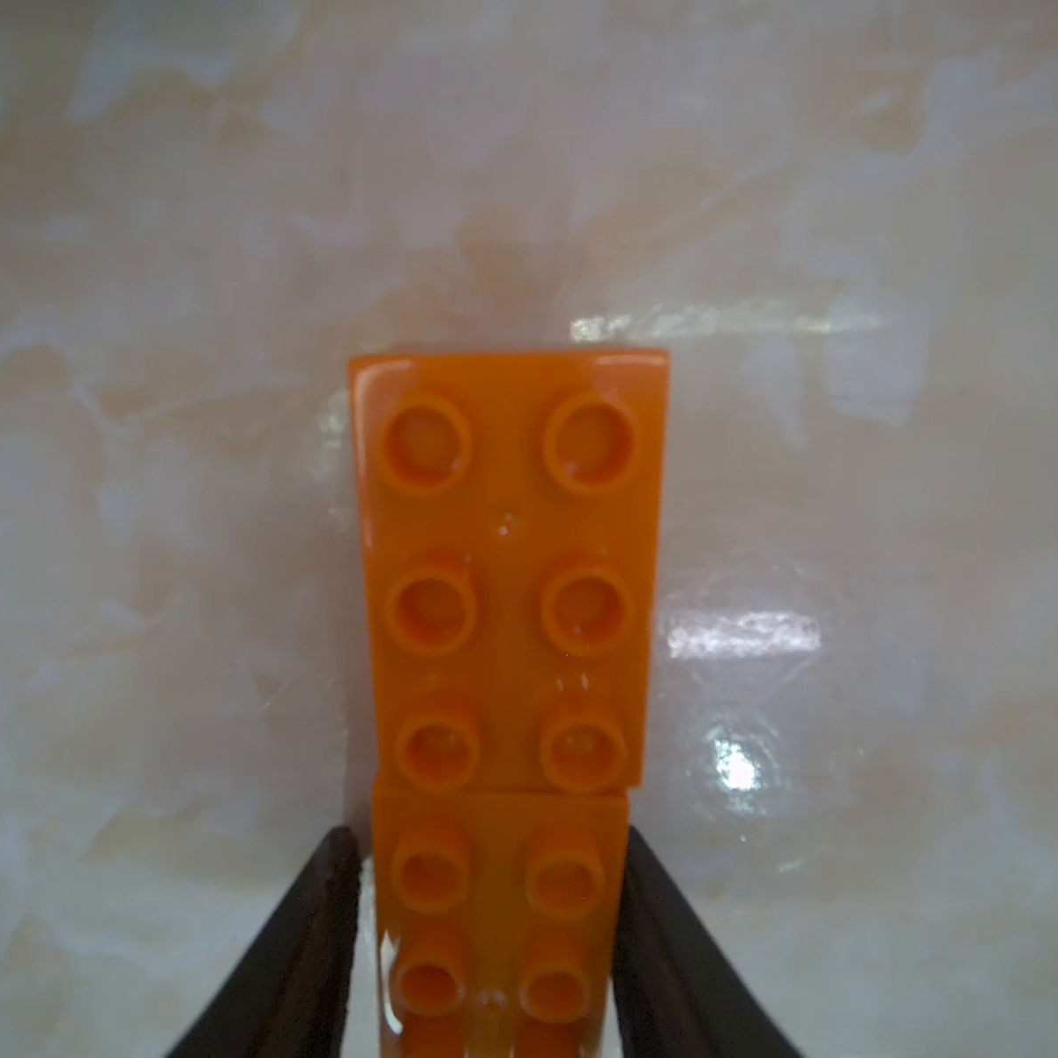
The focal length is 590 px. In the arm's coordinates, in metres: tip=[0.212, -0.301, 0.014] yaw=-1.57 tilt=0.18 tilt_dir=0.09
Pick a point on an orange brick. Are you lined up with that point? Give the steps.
Orange brick: at (506, 685)
Going straight down, the gripper lands at: (488, 853)
Offset right in the picture ≈ 0.003 m
Offset up in the picture ≈ 0.039 m
Picture right, in the arm's axes = (cos(yaw), sin(yaw)) = (cos(-1.57), sin(-1.57)) = (0.001, -1.000)
Picture up, in the arm's axes = (-sin(yaw), cos(yaw)) = (1.000, 0.001)
Move = offset right · picture right + offset up · picture up = 0.003 · (0.001, -1.000) + 0.039 · (1.000, 0.001) = (0.039, -0.003) m
New position = tip + move = (0.212, -0.301) + (0.039, -0.003) = (0.251, -0.304) m
Distance to move = √(0.039² + (-0.003)²) = 0.039 m
Lined up (within 0.02 m)? 0.039 ≥ 0.02, so no
